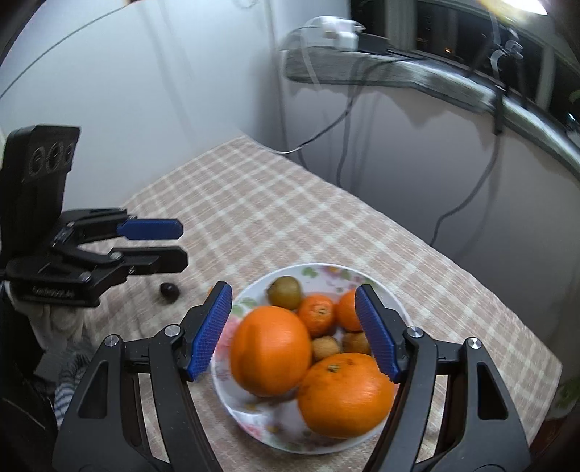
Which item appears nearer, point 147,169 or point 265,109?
point 147,169

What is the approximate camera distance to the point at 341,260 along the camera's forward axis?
0.846 feet

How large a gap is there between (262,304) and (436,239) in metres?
0.386

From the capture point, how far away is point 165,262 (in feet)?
0.427

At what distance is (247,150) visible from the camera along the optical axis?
442 millimetres

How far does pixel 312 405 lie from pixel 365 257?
7.13 inches

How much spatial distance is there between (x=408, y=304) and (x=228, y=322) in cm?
18.8

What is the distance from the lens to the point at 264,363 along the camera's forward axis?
13.2 cm

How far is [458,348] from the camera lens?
62 millimetres

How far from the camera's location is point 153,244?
0.965ft

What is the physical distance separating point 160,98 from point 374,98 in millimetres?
408

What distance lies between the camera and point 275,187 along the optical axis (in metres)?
0.351

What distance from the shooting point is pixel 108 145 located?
299 mm

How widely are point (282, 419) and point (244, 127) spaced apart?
0.565 m

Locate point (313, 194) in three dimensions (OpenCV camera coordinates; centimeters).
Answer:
(3.3, -5.2, 33.5)

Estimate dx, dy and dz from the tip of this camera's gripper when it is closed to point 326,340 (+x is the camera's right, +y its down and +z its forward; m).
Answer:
(0.029, 0.059, 0.045)

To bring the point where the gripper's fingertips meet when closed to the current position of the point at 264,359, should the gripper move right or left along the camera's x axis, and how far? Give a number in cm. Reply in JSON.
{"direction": "left", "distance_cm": 2.0}

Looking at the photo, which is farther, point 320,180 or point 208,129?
point 208,129

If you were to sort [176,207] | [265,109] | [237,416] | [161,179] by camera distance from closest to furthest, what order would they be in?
[237,416], [176,207], [161,179], [265,109]

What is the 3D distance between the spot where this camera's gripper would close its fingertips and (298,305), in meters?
0.068

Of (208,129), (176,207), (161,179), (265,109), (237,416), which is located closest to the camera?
(237,416)

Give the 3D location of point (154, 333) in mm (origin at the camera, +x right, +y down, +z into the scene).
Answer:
(-160, 121, 204)

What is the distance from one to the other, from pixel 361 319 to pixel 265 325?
0.255 ft

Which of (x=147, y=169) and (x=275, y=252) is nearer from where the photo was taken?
(x=275, y=252)

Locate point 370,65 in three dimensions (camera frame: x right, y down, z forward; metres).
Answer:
(0.135, -0.279, 0.287)

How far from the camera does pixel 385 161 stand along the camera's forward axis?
405 mm

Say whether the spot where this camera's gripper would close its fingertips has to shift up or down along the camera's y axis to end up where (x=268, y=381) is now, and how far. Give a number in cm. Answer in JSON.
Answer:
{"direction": "down", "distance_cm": 6.9}
